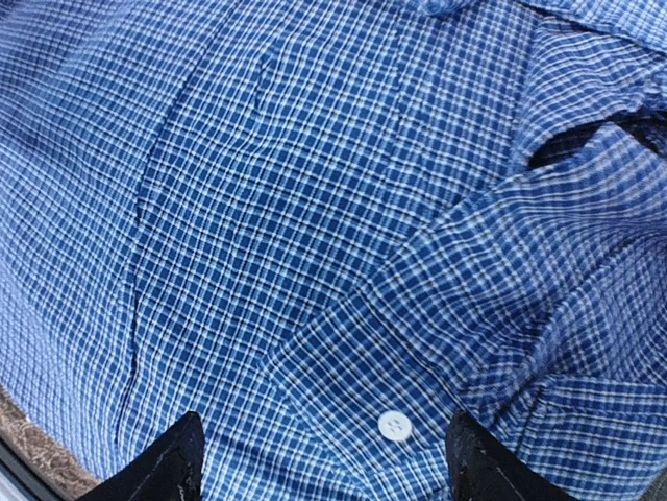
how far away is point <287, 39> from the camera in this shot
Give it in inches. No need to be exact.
5 in
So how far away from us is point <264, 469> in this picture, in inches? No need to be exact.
5 in
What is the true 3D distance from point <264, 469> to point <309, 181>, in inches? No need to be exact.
5 in
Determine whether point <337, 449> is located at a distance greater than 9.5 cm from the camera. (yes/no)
yes
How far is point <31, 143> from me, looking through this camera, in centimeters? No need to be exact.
15 cm
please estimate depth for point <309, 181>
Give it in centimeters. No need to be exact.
14 cm
